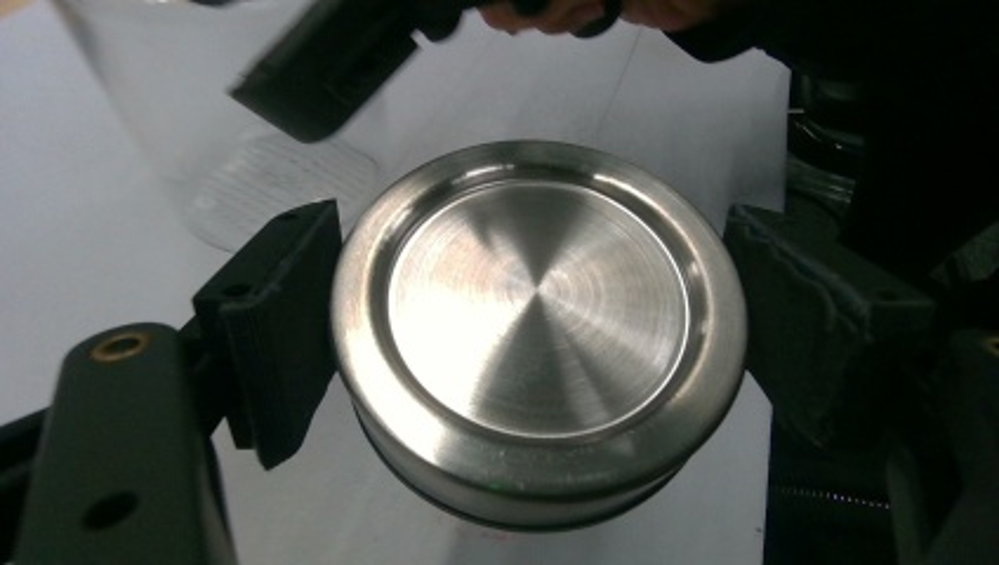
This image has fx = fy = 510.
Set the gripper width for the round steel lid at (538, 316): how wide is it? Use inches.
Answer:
It's about 2.6 in across.
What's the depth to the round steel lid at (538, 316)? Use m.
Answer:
The camera is 0.084 m from the round steel lid at (538, 316).
